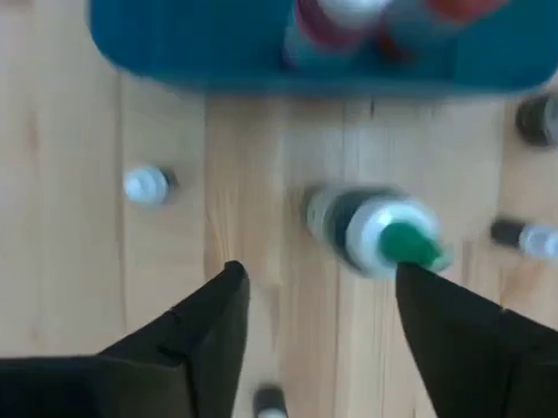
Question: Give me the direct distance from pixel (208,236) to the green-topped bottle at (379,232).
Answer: 119 millimetres

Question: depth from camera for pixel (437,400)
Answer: 81 millimetres

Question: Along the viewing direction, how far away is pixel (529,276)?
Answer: 232 millimetres

